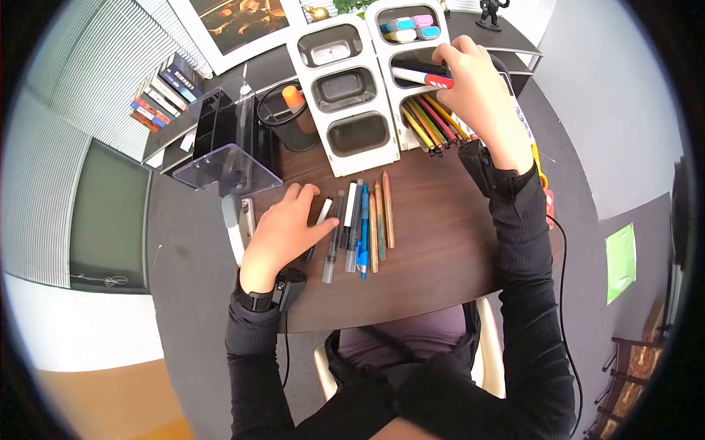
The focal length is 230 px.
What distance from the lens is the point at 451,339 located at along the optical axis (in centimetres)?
41.7

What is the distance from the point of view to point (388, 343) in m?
0.411

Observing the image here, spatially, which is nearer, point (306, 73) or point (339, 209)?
point (306, 73)

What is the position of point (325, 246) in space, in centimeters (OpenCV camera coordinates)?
(-2.8, 4.8, 33.7)

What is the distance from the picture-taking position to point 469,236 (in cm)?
30.3

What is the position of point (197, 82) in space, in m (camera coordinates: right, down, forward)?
(-0.732, -0.658, 0.799)

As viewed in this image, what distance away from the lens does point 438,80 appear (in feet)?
0.696

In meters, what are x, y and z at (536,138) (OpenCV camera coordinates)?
(1.204, -0.478, 0.963)

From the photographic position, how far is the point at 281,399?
0.255 m

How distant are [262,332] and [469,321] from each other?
1.668 feet

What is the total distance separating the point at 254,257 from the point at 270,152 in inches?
7.87

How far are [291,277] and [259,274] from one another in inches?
2.13

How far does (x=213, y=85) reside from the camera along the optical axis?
0.834m

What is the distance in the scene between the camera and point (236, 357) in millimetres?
253

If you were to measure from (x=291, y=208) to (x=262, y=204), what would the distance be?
126 mm

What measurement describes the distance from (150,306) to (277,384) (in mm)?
1823

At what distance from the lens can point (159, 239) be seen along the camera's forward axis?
130.3cm

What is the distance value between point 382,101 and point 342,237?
20.2 centimetres

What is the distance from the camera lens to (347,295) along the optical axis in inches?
12.47
